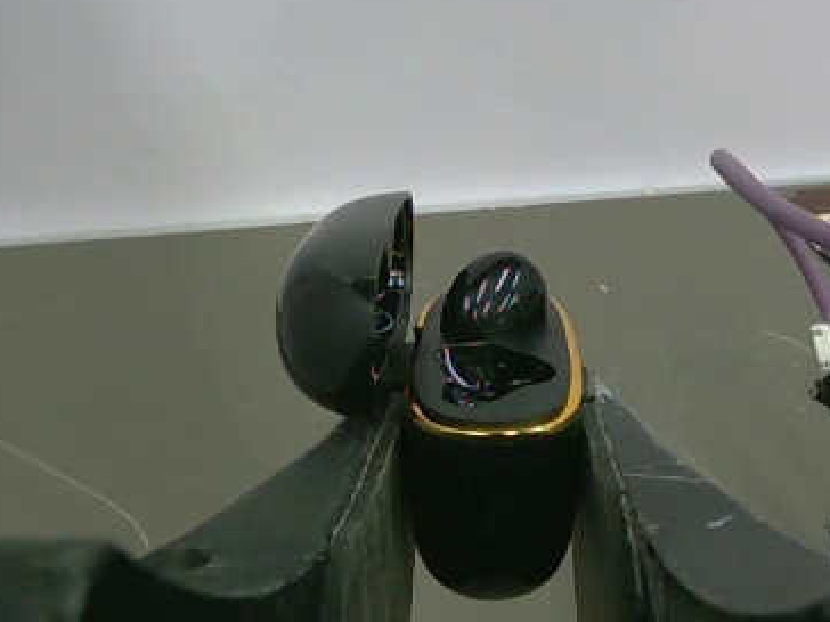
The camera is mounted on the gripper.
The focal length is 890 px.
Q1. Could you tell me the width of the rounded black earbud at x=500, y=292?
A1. 0.6 inches.

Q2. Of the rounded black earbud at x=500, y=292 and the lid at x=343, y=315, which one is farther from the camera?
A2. The rounded black earbud.

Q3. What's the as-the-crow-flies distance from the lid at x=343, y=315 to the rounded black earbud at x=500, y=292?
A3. 1.2 inches.

